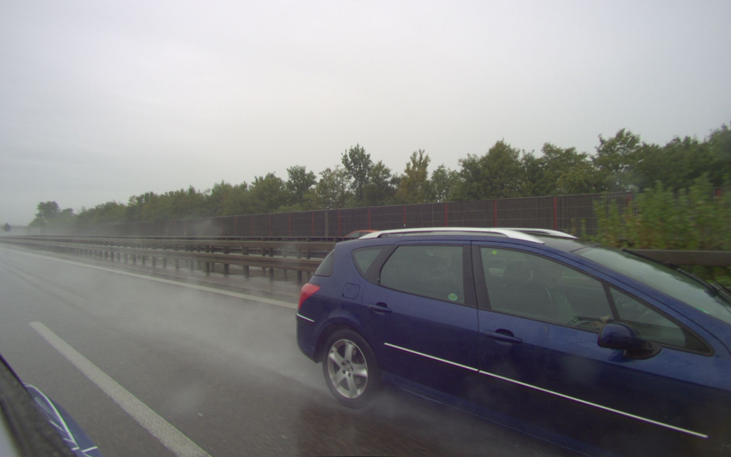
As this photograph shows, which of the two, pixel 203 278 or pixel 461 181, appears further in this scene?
pixel 461 181

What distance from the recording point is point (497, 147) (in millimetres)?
30491

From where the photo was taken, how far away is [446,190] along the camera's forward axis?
36.2 m

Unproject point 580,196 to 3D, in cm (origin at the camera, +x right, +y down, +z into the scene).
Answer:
(1411, -193, 2434)

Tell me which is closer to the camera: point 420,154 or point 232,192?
point 420,154

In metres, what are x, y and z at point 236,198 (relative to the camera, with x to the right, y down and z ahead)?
(-17.37, -3.92, 53.56)

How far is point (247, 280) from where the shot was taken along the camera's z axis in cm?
1141

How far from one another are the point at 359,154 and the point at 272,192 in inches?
562

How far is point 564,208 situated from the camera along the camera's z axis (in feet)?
81.6

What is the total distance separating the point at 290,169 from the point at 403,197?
19.9m

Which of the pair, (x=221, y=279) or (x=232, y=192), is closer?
(x=221, y=279)

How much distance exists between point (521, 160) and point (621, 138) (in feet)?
21.8

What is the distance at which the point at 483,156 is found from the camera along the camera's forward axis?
3034 centimetres

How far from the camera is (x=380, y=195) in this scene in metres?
38.8

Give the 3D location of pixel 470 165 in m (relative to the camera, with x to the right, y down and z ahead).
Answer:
(8.61, -4.70, 29.71)

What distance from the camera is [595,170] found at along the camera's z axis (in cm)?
2549

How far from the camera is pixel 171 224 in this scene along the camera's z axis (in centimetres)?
6578

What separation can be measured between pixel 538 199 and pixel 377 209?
45.5 feet

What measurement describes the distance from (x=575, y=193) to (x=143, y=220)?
79057 mm

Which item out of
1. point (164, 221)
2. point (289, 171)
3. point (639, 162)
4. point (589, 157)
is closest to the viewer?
point (639, 162)

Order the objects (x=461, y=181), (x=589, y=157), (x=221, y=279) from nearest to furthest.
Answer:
(x=221, y=279)
(x=589, y=157)
(x=461, y=181)

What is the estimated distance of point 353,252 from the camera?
11.2 feet

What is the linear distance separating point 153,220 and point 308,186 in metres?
35.0
